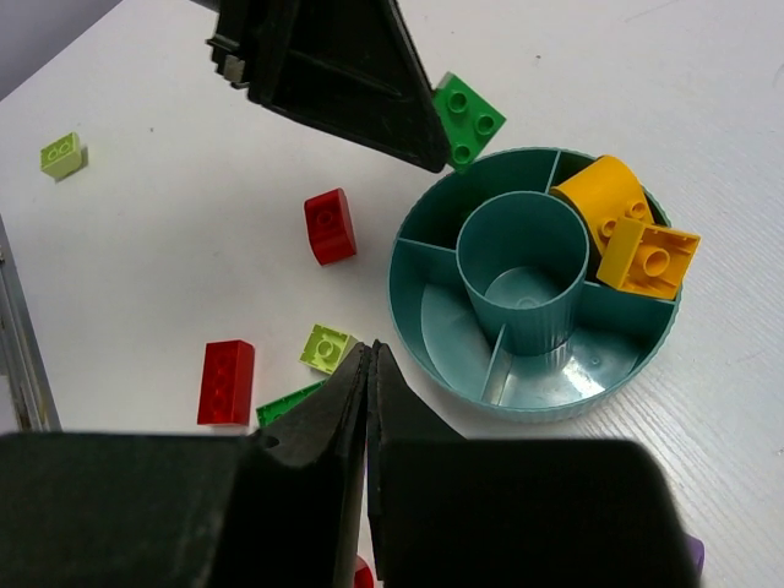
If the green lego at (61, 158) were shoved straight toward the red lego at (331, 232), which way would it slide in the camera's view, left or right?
Right.
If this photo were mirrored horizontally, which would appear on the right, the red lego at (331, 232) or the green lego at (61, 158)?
The green lego.
